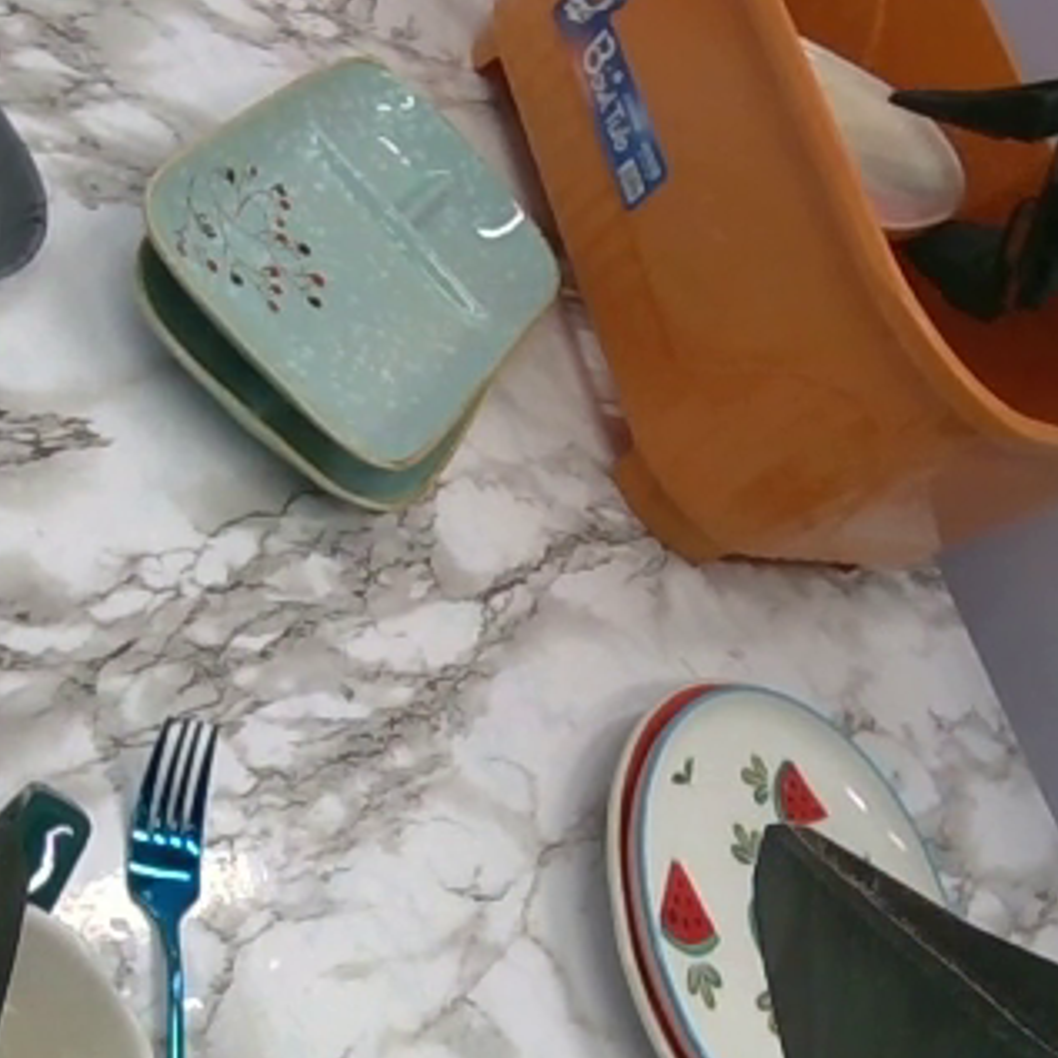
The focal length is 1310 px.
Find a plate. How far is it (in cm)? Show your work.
Location: (342, 235)
Opposite edges: (240, 118), (481, 391)
Apparent size = √((481 - 240)² + (391 - 118)²) = 364 px
Physical size ≈ 13.6 cm
Distance = focal length · physical size / apparent size = 1310 · 13.6 / 364 = 48.9 cm
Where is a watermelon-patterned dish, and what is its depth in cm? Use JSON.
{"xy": [719, 762], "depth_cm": 55.6}
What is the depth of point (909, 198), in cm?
64.1
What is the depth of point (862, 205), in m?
0.501
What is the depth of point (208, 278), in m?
0.452
